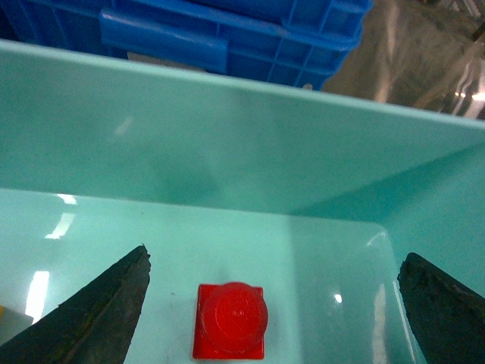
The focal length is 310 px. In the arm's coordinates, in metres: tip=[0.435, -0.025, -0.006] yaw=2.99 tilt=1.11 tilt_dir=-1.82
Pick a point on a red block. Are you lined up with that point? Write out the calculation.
Red block: pixel (230, 331)
Going straight down, the gripper lands at: (254, 283)
Offset right in the picture ≈ -0.010 m
Offset up in the picture ≈ -0.019 m
Picture right, in the arm's axes = (cos(yaw), sin(yaw)) = (cos(2.99), sin(2.99)) = (-0.989, 0.151)
Picture up, in the arm's axes = (-sin(yaw), cos(yaw)) = (-0.151, -0.989)
Move = offset right * picture right + offset up * picture up = -0.010 * (-0.989, 0.151) + (-0.019) * (-0.151, -0.989) = (0.013, 0.017) m
Target = tip + move = (0.435, -0.025) + (0.013, 0.017) = (0.448, -0.008) m
Distance to move = sqrt(0.013^2 + 0.017^2) = 0.021 m
Lined up (within 0.02 m)? 0.021 >= 0.02, so no
